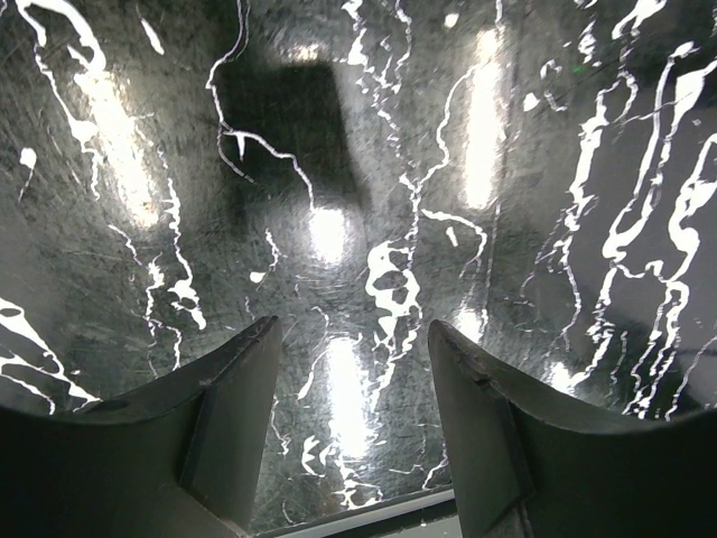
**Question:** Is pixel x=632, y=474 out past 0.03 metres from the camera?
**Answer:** Yes

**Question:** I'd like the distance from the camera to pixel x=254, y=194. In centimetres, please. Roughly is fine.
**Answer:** It's roughly 17 centimetres from the lens.

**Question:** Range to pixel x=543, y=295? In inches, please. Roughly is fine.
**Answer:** Looks like 9 inches.

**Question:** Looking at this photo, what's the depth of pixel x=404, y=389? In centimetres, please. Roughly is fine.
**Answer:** Depth: 25 centimetres.

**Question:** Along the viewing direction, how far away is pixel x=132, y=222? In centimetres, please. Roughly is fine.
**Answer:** The camera is 17 centimetres from pixel x=132, y=222.

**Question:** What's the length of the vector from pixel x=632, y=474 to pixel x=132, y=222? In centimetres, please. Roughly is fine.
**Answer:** roughly 17 centimetres

